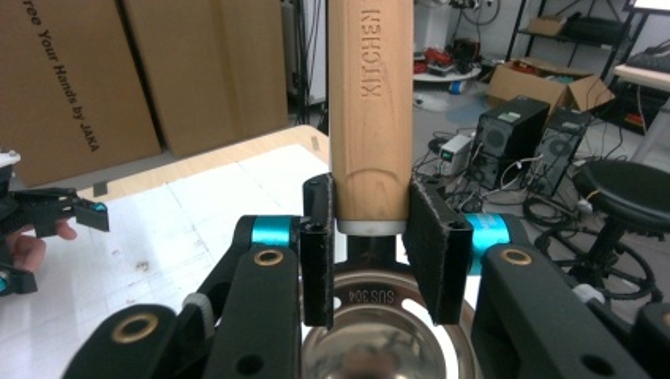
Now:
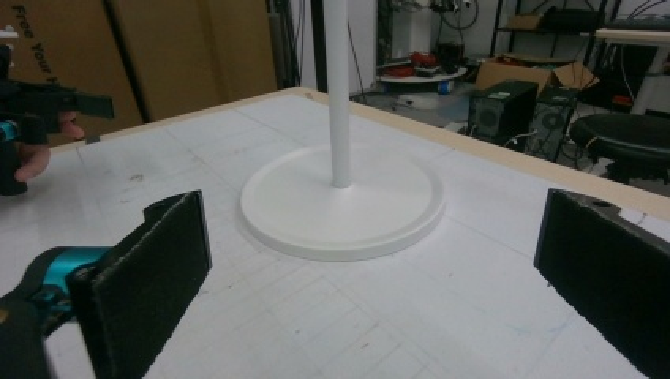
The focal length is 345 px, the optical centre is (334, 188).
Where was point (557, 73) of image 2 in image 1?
[571, 88]
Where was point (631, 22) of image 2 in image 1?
[651, 62]
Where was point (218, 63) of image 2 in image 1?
[228, 56]
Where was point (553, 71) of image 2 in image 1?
[568, 86]
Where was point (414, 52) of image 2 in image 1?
[429, 49]
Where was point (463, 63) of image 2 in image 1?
[478, 62]
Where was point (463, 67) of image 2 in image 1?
[478, 67]
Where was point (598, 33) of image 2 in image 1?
[615, 71]
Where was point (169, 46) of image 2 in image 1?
[178, 38]
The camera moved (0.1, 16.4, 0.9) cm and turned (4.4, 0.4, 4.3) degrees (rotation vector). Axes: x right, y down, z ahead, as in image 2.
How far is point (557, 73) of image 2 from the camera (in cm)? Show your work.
Same point in image 1: (571, 88)
Lens distortion: small
Corrected for the turn = (571, 88) rotated by (-4.4, -0.4, -4.3) degrees = (556, 100)
Parallax in y = 100 - 73 = 27 px
Pixels from centre = 100 - 188 = -88 px
Depth = (focal length · move down - pixels from centre · move ahead) / parallax = (345 · 16.4 - (-88) · 0.9) / 27 = (5658 - (-79.2)) / 27 = 5737.2 / 27 = 212.5 cm
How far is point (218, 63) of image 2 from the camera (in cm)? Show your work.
Same point in image 1: (228, 56)
Lens distortion: small
Corrected for the turn = (228, 56) rotated by (-4.4, -0.4, -4.3) degrees = (220, 93)
Parallax in y = 93 - 63 = 30 px
Pixels from centre = 93 - 188 = -95 px
Depth = (focal length · move down - pixels from centre · move ahead) / parallax = (345 · 16.4 - (-95) · 0.9) / 30 = (5658 - (-85.5)) / 30 = 5743.5 / 30 = 191.4 cm
